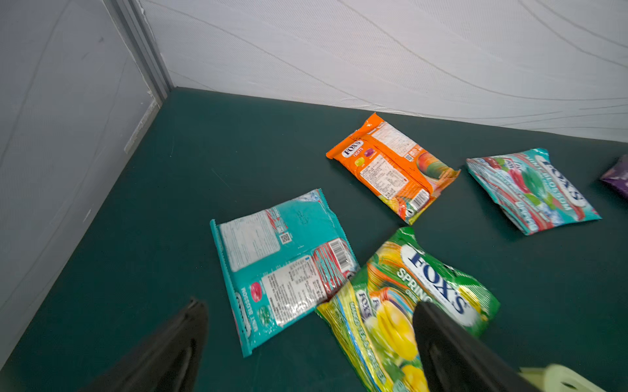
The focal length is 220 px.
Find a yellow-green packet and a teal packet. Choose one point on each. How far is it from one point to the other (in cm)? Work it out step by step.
Yellow-green packet: pixel (407, 298), depth ~ 23.9 cm
Teal packet: pixel (281, 265), depth ~ 24.5 cm
Difference in the image plane ~ 14.1 cm
Depth difference = 24.5 - 23.9 = 0.6 cm
Distance = sqrt(difference in the image plane**2 + depth difference**2) = sqrt(14.1**2 + 0.6**2) = 14.1 cm
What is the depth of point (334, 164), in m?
0.356
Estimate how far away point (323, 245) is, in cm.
26.3
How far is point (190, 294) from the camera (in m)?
0.242
